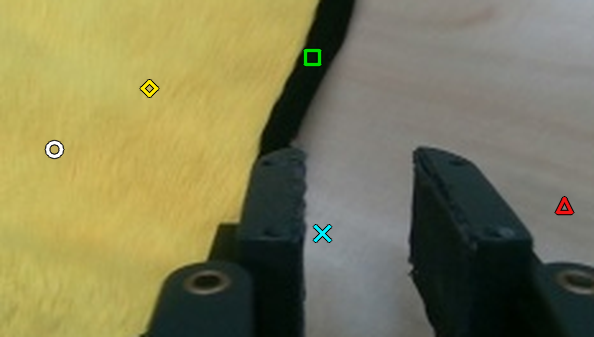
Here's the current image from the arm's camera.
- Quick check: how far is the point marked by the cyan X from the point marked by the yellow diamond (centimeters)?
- Approx. 6.9 cm.
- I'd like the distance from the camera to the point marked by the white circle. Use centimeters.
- Approx. 15.7 cm.
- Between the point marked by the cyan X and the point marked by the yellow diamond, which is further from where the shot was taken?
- The point marked by the yellow diamond.
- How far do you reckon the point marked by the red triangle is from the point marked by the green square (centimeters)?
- Approx. 7.9 cm.
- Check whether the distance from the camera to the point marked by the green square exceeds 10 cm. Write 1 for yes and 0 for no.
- 1
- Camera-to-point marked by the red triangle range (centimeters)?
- Approx. 13.1 cm.
